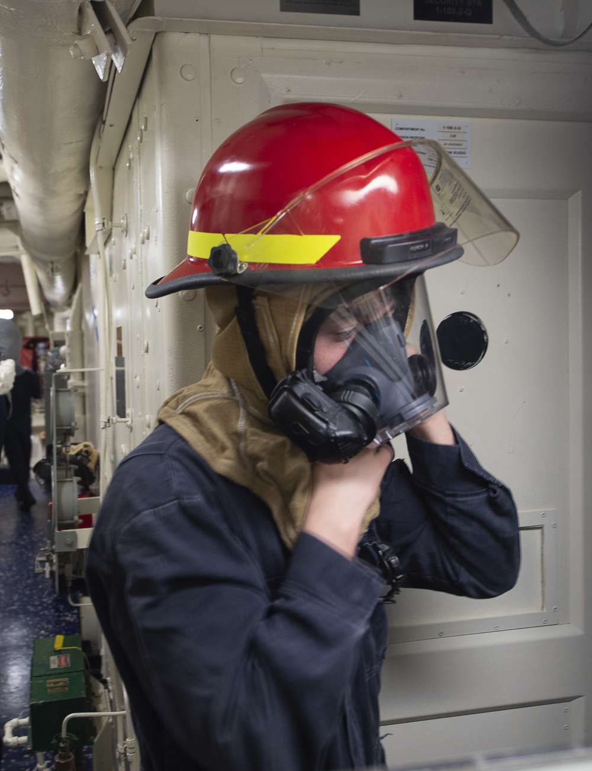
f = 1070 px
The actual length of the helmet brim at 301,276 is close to 33.0 cm.
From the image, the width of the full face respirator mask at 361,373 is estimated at 20.8 cm.
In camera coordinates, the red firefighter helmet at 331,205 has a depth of 112.4 cm.
